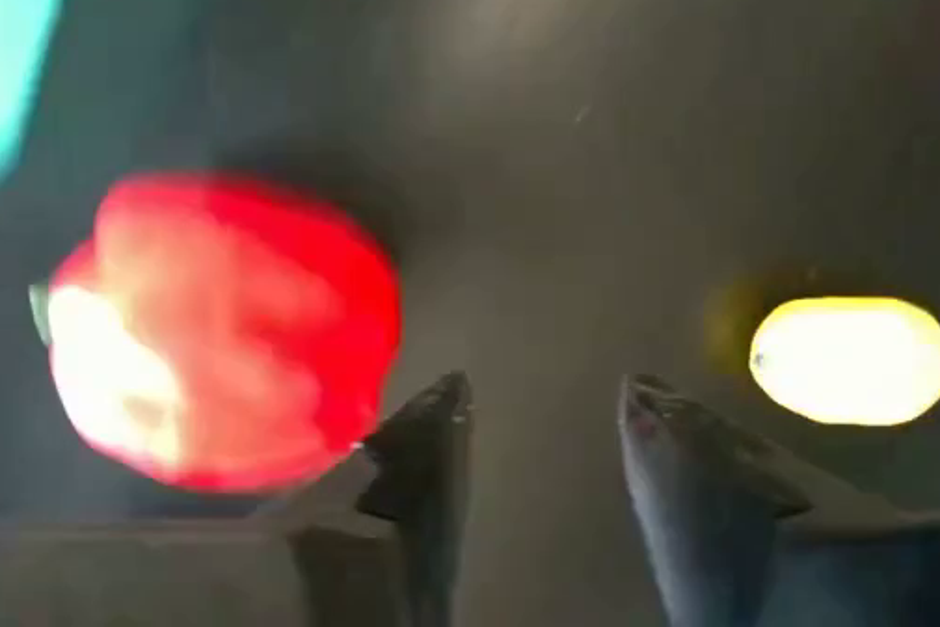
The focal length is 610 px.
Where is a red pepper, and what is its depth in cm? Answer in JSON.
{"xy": [220, 352], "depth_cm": 14.4}
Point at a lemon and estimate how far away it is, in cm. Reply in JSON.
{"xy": [849, 358], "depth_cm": 21.0}
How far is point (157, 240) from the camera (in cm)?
14.3
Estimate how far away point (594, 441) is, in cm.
24.6
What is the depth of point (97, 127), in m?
0.19
